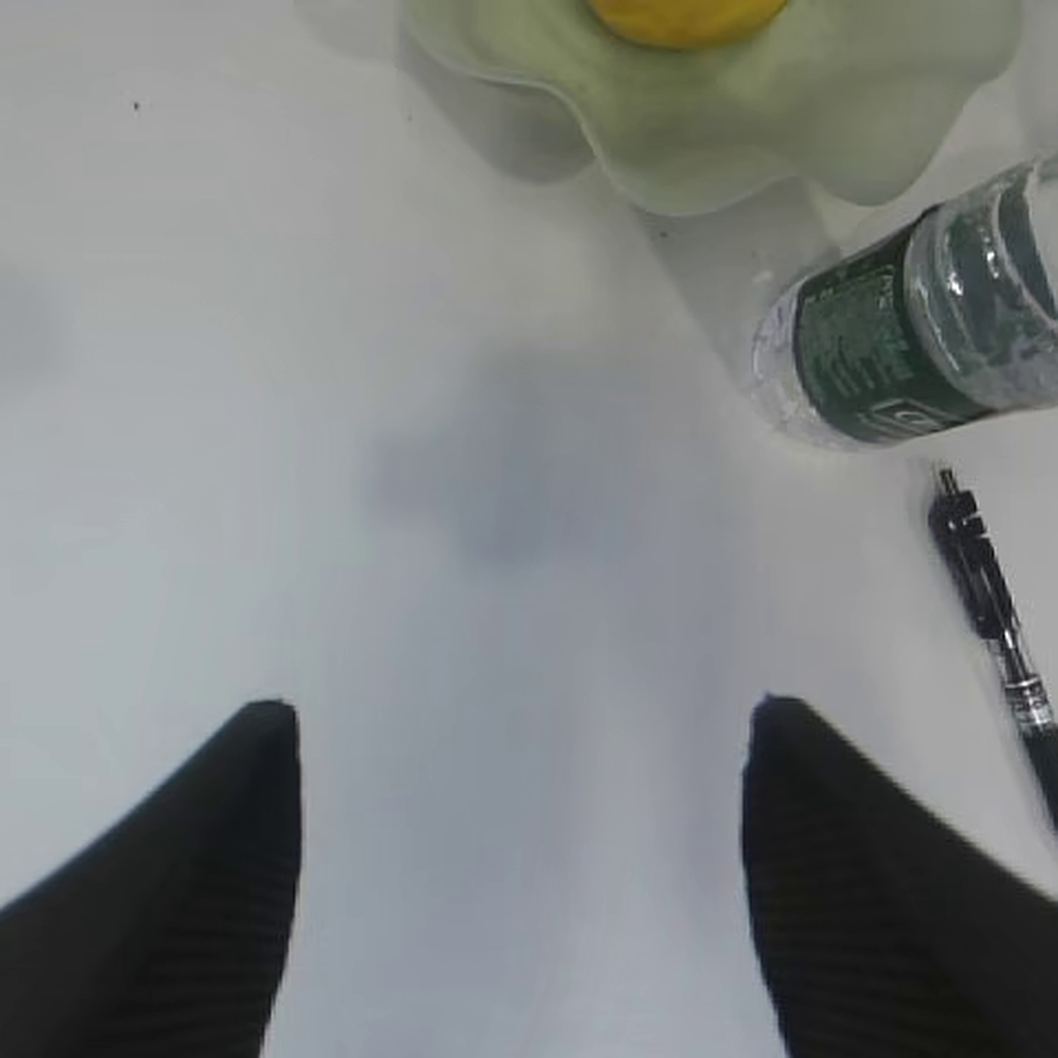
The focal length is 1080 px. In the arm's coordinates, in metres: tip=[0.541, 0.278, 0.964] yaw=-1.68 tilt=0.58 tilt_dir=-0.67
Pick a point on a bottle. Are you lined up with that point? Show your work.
Bottle: at (1050, 285)
Where the gripper would land: (289, 681)
Error right in the image: about 0.155 m
Error up in the image: about 0.097 m
Image right, in the arm's axes = (cos(yaw), sin(yaw)) = (cos(-1.68), sin(-1.68)) = (-0.109, -0.994)
Image up, in the arm's axes = (-sin(yaw), cos(yaw)) = (0.994, -0.109)
Move = error right * image right + error up * image up = 0.155 * (-0.109, -0.994) + 0.097 * (0.994, -0.109) = (0.080, -0.165) m
New position = tip + move = (0.541, 0.278) + (0.080, -0.165) = (0.621, 0.113) m
Length of the move = sqrt(0.080^2 + (-0.165)^2) = 0.183 m
Lined up (within 0.02 m)? 0.183 >= 0.02, so no
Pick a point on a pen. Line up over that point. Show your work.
Pen: at (957, 523)
Where the gripper would land: (289, 681)
Error right in the image: about 0.220 m
Error up in the image: about 0.052 m
Image right, in the arm's axes = (cos(yaw), sin(yaw)) = (cos(-1.68), sin(-1.68)) = (-0.109, -0.994)
Image up, in the arm's axes = (-sin(yaw), cos(yaw)) = (0.994, -0.109)
Move = error right * image right + error up * image up = 0.220 * (-0.109, -0.994) + 0.052 * (0.994, -0.109) = (0.028, -0.224) m
New position = tip + move = (0.541, 0.278) + (0.028, -0.224) = (0.569, 0.054) m
Length of the move = sqrt(0.028^2 + (-0.224)^2) = 0.226 m
Already lined up (within 0.02 m)? 0.226 >= 0.02, so no
